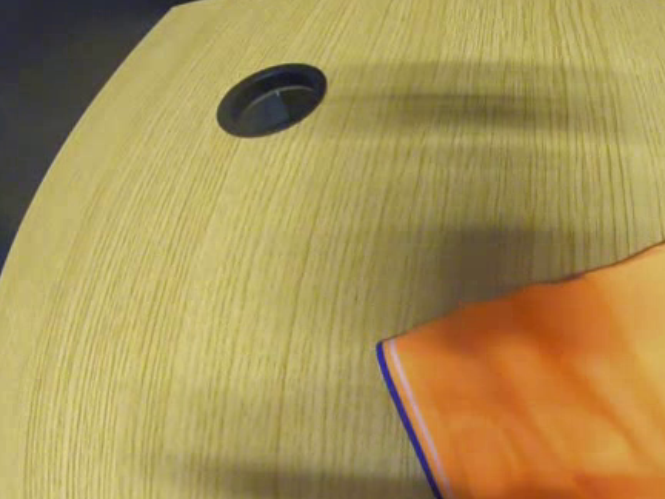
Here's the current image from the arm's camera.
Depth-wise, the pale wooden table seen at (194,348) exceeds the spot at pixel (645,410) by 60 millimeters.
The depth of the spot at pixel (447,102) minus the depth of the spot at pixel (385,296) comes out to 41 millimeters.
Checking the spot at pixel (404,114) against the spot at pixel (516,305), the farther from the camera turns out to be the spot at pixel (404,114).
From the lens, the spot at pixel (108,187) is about 256 millimeters away.
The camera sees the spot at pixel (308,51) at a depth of 264 millimeters.
